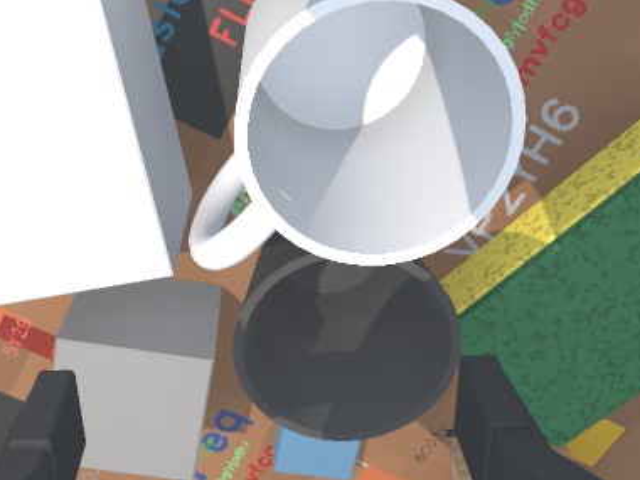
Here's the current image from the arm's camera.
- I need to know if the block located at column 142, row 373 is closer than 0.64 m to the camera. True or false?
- true
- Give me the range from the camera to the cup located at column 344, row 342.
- 0.286 m, roughly.
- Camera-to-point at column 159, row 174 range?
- It's roughly 0.235 m from the lens.
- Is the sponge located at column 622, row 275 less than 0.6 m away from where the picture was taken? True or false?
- true
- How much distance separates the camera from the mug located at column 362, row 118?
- It's 0.281 m away.
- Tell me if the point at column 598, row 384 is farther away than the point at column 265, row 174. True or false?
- true
